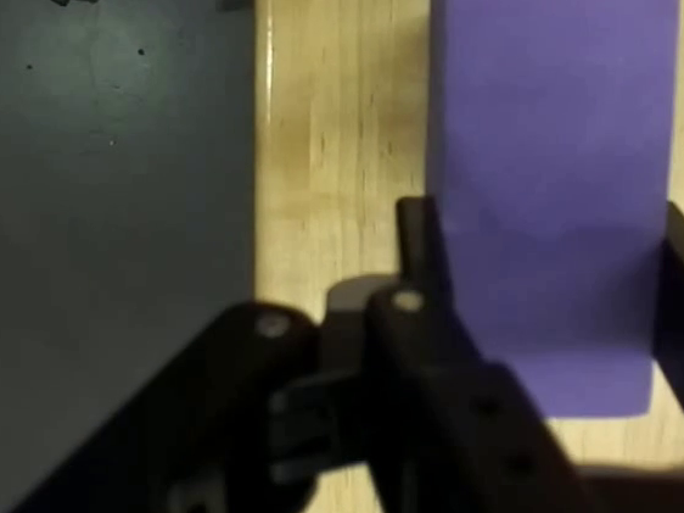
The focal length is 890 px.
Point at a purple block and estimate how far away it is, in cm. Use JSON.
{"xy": [558, 115], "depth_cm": 14.8}
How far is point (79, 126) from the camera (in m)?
1.351
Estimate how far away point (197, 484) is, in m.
0.091
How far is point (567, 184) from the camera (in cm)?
15.0
